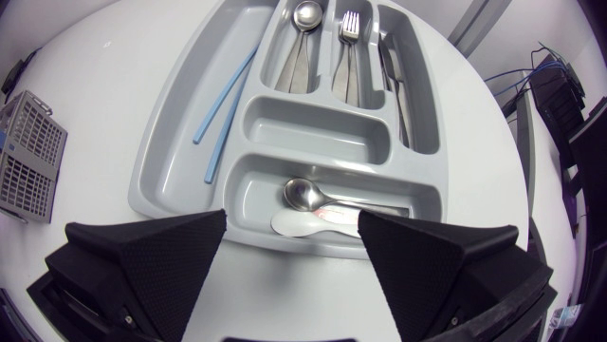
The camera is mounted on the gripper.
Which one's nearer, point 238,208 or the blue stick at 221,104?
Point 238,208.

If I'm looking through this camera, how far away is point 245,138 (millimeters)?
164 mm.

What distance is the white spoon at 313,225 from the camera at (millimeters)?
177 mm.

